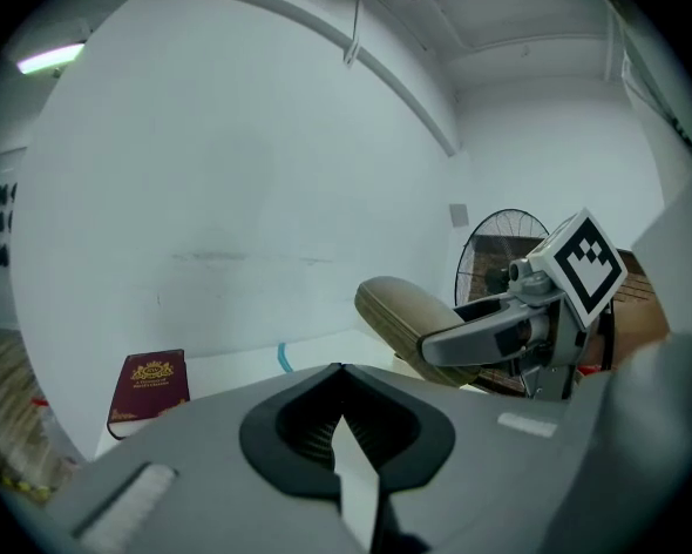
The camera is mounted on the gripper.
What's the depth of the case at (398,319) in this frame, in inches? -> Roughly 6.5 inches
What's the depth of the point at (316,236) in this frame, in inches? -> Roughly 22.2 inches
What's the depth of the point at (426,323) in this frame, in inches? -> Roughly 5.9 inches
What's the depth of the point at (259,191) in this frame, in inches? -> Roughly 16.8 inches
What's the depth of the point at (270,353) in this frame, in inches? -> Roughly 18.2 inches
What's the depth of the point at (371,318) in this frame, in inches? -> Roughly 7.5 inches
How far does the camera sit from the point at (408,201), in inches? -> Roughly 35.1 inches
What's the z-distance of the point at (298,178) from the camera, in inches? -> Roughly 19.4 inches
